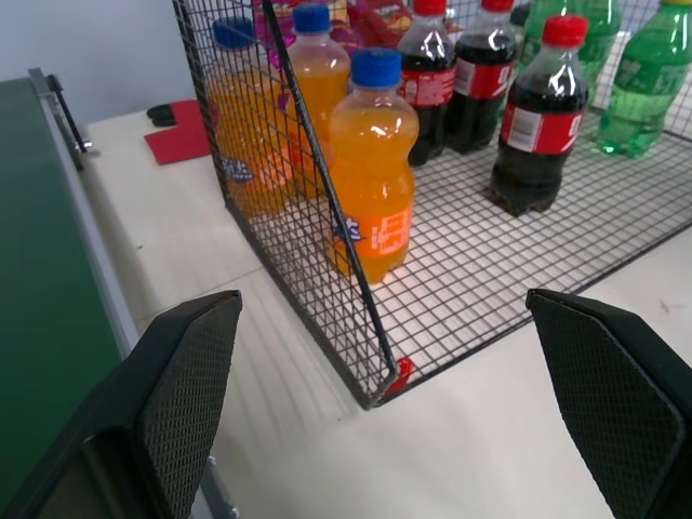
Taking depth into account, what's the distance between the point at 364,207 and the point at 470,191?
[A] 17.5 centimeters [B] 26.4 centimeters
[A]
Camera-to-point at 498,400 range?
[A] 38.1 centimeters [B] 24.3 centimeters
[B]
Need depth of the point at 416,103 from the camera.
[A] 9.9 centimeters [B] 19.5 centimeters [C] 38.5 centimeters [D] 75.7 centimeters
[C]
